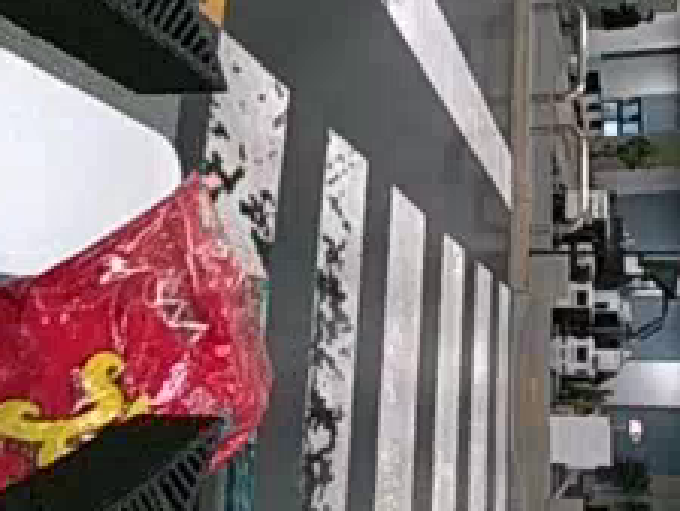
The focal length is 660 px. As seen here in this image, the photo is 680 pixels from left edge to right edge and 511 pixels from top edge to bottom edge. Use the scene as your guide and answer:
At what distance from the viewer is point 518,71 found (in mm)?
6514

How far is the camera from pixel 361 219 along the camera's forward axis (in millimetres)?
2869

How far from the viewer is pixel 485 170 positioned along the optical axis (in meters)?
5.244

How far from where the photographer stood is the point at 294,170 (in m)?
2.341

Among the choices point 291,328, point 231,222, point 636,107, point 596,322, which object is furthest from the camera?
point 636,107

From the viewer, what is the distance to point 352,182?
9.138 ft

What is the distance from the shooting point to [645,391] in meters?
12.821

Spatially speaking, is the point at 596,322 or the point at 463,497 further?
the point at 596,322

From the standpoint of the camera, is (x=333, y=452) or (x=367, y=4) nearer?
(x=333, y=452)

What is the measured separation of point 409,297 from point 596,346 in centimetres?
649.1

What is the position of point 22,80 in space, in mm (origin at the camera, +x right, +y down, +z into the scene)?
(-193, -109, 444)

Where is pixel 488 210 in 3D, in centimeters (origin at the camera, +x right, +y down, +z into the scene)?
(122.7, -37.5, 529.8)

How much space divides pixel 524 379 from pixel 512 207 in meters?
1.790

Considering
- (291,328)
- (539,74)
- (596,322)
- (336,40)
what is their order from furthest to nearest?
1. (596,322)
2. (539,74)
3. (336,40)
4. (291,328)

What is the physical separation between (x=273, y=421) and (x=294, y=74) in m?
1.187

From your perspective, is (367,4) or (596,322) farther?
(596,322)

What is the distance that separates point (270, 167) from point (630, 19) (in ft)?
37.419

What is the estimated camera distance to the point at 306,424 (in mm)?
2403

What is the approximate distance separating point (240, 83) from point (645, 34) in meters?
13.574

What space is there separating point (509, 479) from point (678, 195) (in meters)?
9.273

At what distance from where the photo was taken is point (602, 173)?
44.129 ft

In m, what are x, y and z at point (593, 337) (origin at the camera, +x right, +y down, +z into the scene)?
(3.470, 1.124, 8.550)

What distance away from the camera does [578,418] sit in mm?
7919
